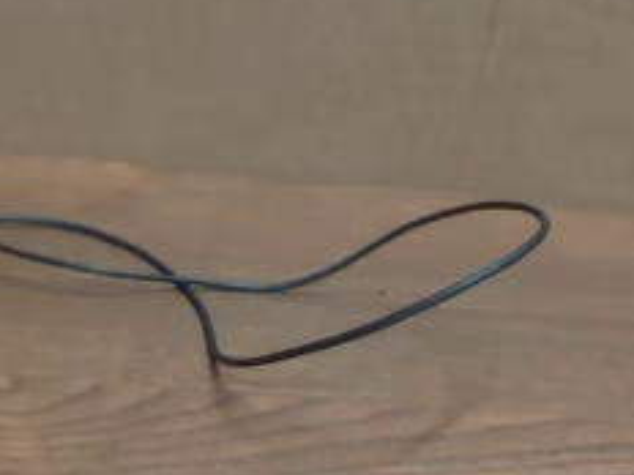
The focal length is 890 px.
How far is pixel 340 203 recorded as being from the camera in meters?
0.597

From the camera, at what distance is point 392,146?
2.050ft

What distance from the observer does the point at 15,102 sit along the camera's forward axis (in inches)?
23.53

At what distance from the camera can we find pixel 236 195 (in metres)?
0.591

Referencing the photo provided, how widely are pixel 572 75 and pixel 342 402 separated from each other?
1.055 feet

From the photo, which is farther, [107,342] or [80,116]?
[80,116]

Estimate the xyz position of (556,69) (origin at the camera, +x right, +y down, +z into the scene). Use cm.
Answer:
(16.1, -11.2, 60.9)

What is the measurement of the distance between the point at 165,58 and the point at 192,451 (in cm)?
31.3

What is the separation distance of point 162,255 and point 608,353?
0.820ft

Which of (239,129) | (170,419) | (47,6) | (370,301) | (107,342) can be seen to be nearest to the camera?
(170,419)

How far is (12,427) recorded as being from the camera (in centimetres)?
36.1

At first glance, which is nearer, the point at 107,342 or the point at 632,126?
the point at 107,342

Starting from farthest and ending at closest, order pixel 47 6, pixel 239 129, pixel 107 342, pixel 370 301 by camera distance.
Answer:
pixel 239 129 > pixel 47 6 > pixel 370 301 > pixel 107 342

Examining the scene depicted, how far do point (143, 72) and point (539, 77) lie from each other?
0.266 metres

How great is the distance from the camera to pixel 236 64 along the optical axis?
595mm

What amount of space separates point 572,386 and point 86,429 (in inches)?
9.21

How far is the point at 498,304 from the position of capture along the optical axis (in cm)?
50.2

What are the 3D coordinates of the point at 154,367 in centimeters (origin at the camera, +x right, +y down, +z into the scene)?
(-7.6, 6.1, 41.0)

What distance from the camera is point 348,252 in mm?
536

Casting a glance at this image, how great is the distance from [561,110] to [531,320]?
0.634 ft

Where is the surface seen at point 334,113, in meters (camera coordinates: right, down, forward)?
(0.012, -0.084, 0.613)

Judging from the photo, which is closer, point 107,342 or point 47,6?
point 107,342

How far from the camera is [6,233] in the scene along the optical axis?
508 mm
